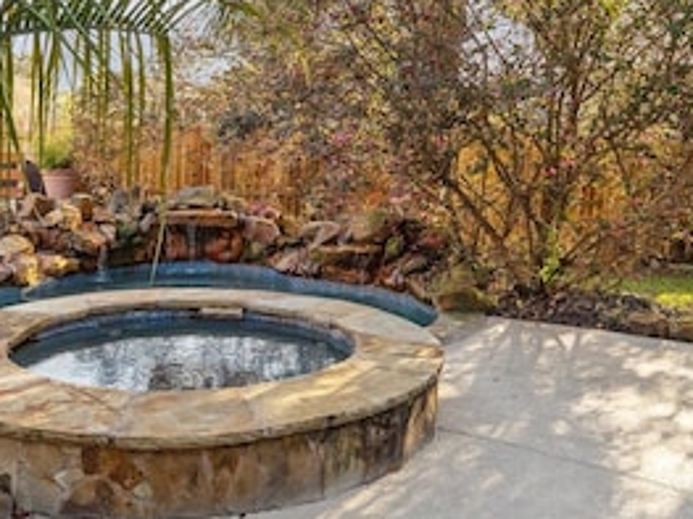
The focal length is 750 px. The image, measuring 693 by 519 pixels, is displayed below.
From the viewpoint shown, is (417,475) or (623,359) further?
(623,359)

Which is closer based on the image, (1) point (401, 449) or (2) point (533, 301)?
(1) point (401, 449)

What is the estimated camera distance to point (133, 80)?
1.70m

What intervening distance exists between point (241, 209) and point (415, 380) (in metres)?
7.11

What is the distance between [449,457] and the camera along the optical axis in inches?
137

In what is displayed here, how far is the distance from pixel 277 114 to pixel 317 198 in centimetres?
150

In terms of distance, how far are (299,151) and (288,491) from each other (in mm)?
4234

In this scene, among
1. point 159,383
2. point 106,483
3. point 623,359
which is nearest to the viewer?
point 106,483

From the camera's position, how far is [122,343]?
5129 millimetres

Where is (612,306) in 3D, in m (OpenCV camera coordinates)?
(2.18, 0.36, 6.38)

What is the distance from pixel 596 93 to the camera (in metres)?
5.93

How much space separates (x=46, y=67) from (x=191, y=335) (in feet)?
12.6

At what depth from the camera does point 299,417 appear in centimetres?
301

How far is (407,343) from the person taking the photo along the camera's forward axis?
4.25 m

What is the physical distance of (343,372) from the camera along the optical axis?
3.68m

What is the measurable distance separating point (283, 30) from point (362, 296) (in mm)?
4215

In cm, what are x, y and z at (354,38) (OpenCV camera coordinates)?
(5, -176, 579)

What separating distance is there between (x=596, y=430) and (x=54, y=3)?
3.19 meters

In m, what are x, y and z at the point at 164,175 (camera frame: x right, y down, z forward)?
(-0.40, -0.19, 1.61)

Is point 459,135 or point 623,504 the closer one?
point 623,504

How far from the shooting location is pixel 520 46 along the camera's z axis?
5.80 meters

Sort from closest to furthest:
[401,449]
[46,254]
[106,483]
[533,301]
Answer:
[106,483] → [401,449] → [533,301] → [46,254]

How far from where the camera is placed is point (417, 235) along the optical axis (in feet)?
27.4
